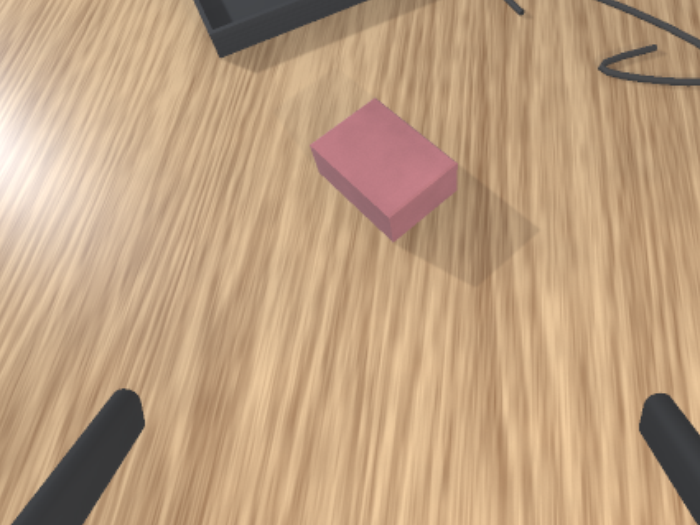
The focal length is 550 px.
### What's the camera depth reading for the block at (386, 168) (cm)?
32 centimetres

### Distance of the spot at pixel (570, 209) from the lens (cm)?
32 centimetres

### Would you say the spot at pixel (550, 199) lies more than 17 centimetres from where the camera is? (yes/no)
yes

### the depth at the spot at pixel (338, 463) (cm)?
28 centimetres

### How far from the spot at pixel (606, 346) is the spot at pixel (338, 463) (cm)?
15 centimetres

